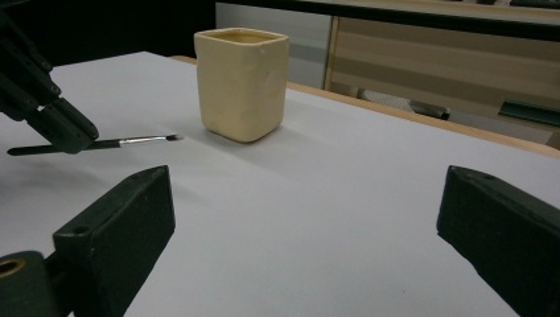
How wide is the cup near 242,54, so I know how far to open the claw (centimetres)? 9.6
